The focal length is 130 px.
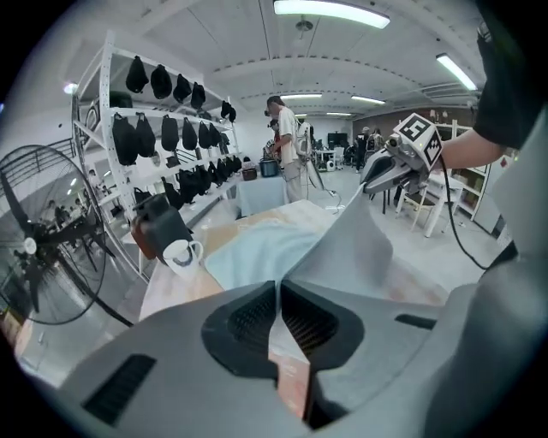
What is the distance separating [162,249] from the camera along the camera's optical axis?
0.292m

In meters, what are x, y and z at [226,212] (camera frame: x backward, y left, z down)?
(-2.114, 0.828, -0.069)

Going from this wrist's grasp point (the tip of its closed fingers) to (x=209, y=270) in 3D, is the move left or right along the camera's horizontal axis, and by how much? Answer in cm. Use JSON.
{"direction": "left", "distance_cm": 19.7}

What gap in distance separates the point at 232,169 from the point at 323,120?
5.531 meters

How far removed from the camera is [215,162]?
134.7cm

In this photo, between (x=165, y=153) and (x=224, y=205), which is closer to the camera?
(x=224, y=205)

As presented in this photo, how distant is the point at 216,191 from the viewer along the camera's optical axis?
4.605ft

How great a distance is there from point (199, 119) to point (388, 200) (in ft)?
10.165

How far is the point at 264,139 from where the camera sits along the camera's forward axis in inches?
172.76

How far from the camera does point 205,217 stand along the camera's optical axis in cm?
201.1

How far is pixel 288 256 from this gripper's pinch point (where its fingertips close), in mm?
251

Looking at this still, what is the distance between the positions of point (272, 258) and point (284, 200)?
1.398 meters

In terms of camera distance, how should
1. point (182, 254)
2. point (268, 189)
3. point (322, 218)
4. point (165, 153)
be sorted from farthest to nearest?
point (165, 153), point (268, 189), point (322, 218), point (182, 254)

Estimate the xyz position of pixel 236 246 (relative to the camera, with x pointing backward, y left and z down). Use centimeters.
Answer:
(-41.1, 12.7, 10.0)

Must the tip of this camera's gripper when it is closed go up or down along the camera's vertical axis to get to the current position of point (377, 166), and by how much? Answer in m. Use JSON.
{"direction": "up", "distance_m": 0.164}

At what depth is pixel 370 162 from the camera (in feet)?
0.799

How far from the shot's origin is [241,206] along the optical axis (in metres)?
1.761

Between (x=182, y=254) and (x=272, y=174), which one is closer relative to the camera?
(x=182, y=254)

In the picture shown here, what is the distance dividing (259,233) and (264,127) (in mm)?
5026

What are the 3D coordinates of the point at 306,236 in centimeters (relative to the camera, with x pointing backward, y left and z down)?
(-41.5, -10.4, 6.6)

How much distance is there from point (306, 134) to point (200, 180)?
121.5cm

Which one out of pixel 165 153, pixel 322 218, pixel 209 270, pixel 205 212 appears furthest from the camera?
pixel 165 153

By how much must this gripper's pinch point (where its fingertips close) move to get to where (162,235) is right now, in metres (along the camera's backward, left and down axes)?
(-0.181, 0.323, 0.000)

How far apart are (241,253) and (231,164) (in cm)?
166.1

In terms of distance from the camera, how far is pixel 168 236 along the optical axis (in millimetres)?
306

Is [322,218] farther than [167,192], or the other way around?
[167,192]

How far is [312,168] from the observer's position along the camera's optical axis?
1.613m
